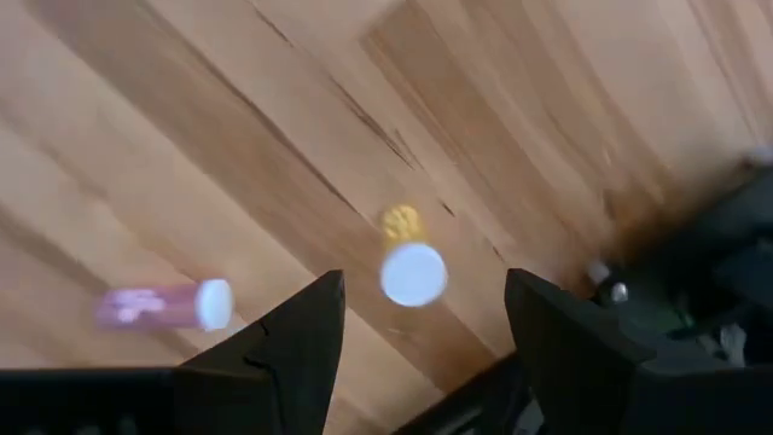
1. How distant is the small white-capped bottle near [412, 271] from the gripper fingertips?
2 inches
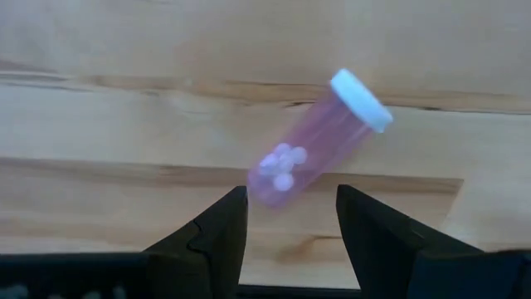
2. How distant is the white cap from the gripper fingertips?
2 inches
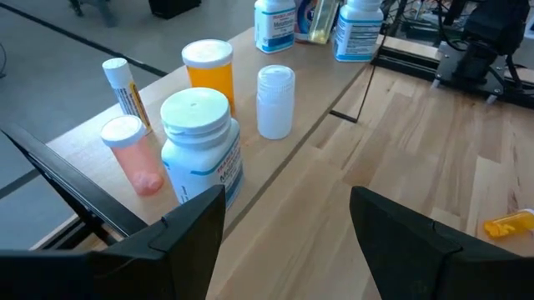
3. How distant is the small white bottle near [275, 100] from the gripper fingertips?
5 inches
